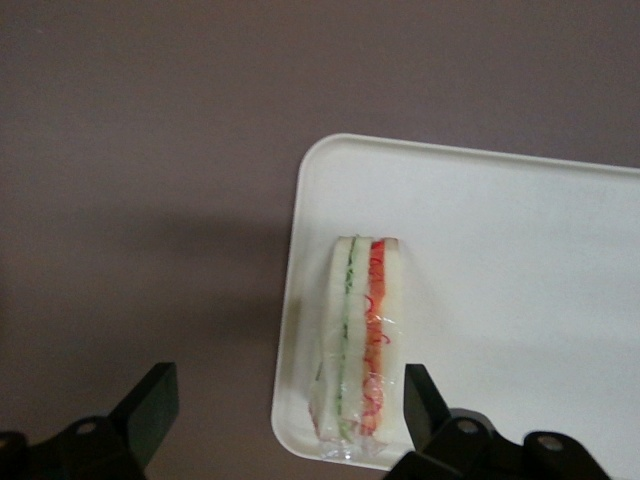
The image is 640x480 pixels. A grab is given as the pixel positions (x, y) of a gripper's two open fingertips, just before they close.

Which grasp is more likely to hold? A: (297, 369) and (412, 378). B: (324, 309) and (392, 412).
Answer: A

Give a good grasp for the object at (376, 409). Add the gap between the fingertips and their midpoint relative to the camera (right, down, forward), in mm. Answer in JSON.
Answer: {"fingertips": [[301, 357], [413, 376]], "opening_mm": 74, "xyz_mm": [22, 79, 252]}

